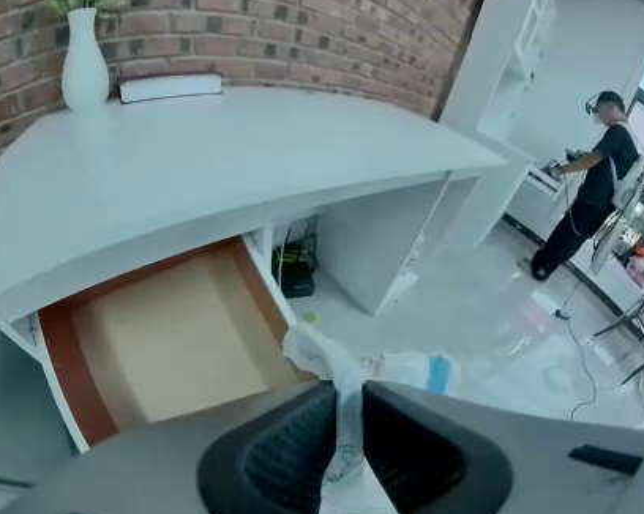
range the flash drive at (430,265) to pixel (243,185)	not found
white desk position in the image	(190,174)
camera depth of the drawer at (166,335)	33 centimeters
